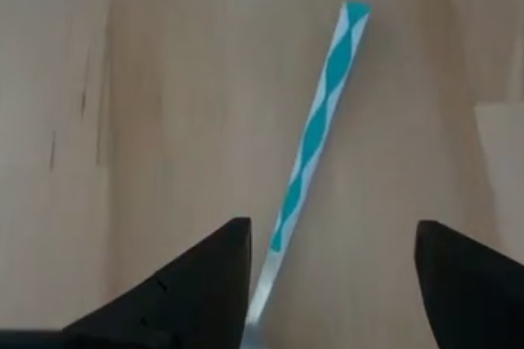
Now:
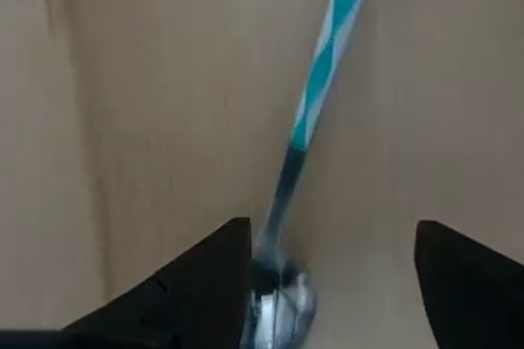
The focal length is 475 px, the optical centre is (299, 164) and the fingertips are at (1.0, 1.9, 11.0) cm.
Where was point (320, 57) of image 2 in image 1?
[293, 184]
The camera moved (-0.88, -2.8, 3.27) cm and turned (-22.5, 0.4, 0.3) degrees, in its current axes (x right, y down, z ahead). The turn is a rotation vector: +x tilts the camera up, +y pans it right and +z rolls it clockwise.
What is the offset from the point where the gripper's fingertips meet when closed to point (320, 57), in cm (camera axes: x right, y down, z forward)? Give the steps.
Match in image 1: (293, 184)
Lens distortion: small
With the camera's turn undone = (293, 184) rotated by (22.5, -0.4, -0.3) degrees = (289, -10)
Shift in y = -10 - 57 = -67 px
Pixels from centre = -10 - 164 = -174 px
Depth = (focal length · move down - pixels from centre · move ahead) / shift = (475 · (-2.8) - (-174) · 3.27) / (-67) = (-1330 - (-568.98)) / (-67) = -761.02 / (-67) = 11.4 cm
Right of the camera = (x - centre x) · depth / focal length = (320 - 299) · 11.4 / 475 = 0.5 cm
Down from the camera = (y - centre y) · depth / focal length = (57 - 164) · 11.4 / 475 = -2.6 cm
From the fingertips = (right, down, depth) - fingertips = (0.5, -2.6, 11.4) - (1.0, 1.9, 11.0) = (-0.5, -4.5, 0.4) cm
If I closed now, would that point be between the fingertips? no
